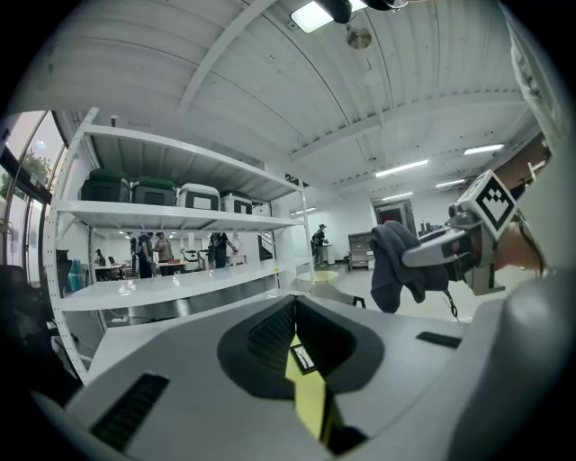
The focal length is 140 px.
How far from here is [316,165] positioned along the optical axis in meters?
2.921

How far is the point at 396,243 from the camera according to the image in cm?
17.2

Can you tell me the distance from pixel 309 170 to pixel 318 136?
3.506 ft

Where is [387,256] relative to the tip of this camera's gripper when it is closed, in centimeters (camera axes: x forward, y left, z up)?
(7.2, -14.3, 1.3)

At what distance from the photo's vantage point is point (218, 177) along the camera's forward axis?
1.120 m

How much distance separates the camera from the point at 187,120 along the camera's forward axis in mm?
1097

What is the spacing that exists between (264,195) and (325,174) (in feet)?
7.671

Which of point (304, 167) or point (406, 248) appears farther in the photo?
point (304, 167)

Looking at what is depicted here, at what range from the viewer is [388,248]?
0.179 meters

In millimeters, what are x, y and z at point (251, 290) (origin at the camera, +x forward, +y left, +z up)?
(3015, 908, -1434)

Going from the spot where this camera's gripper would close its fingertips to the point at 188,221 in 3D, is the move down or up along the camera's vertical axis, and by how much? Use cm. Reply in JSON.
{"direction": "up", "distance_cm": 11.5}

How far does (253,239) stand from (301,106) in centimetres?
350.6

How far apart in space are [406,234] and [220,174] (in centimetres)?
129.1

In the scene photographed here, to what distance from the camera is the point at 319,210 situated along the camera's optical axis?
546.8 centimetres

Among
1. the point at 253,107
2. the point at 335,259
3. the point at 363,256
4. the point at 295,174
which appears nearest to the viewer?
the point at 253,107

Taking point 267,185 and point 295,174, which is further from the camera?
point 295,174

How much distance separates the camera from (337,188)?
394.0 centimetres

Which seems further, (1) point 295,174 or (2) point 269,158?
(1) point 295,174

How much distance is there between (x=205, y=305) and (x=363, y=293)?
10.078ft

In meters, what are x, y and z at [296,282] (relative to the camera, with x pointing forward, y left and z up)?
(1.932, -0.100, -0.772)

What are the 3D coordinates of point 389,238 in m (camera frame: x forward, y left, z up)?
(0.181, -0.152, -0.012)

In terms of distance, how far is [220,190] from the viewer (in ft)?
4.509

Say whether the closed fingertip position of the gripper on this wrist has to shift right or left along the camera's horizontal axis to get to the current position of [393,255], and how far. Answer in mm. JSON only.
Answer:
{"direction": "right", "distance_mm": 147}

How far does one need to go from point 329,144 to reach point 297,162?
0.728m

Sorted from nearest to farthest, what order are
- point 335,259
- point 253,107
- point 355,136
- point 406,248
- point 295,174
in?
point 406,248
point 253,107
point 355,136
point 295,174
point 335,259

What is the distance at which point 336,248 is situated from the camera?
5.113 m

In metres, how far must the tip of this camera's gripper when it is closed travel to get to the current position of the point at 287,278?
1.866
